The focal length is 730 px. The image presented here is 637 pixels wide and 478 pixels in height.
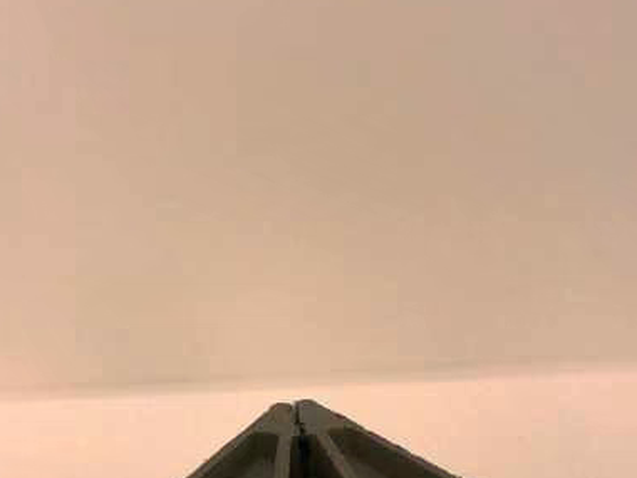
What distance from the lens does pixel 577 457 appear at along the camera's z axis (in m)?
0.54

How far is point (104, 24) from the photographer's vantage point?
0.47 meters

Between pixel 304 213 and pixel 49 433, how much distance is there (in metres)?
0.27

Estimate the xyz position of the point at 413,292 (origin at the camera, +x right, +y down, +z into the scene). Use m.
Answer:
(0.072, 0.043, 0.570)

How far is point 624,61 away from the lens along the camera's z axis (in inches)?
19.92

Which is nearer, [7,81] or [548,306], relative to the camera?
[7,81]

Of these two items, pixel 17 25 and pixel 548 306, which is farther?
pixel 548 306

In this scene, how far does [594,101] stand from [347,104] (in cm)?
16.6

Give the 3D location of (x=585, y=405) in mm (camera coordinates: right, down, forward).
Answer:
(211, 133, 589)

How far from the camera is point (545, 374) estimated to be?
0.62 metres

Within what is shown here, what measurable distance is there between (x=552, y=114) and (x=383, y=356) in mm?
222

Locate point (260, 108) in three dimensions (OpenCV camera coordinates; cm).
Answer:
(-4.0, -8.8, 49.9)

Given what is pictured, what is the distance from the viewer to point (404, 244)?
551mm

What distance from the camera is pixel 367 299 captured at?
1.871 ft

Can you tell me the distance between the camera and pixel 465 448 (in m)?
0.54

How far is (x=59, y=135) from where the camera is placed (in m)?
0.50

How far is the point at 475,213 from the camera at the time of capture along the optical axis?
54.5 centimetres

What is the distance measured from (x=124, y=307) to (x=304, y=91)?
21.7 cm

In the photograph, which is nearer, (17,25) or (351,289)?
(17,25)

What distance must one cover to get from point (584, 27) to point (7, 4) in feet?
1.21

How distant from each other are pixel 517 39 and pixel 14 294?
0.41 meters
